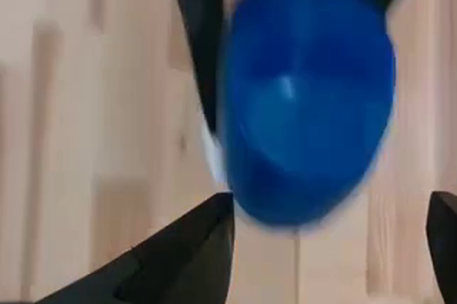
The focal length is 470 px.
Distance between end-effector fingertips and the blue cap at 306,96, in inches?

1.1 inches

